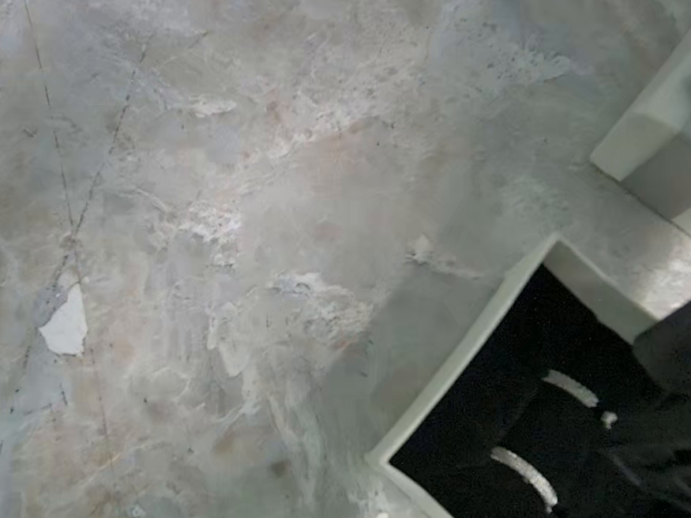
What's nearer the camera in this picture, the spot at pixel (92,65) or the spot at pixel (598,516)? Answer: spot at pixel (598,516)
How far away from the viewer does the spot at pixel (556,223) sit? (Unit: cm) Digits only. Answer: 18.2
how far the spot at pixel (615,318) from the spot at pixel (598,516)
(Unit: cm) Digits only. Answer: 5.3
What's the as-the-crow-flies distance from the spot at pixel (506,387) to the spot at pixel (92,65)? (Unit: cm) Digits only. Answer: 17.4
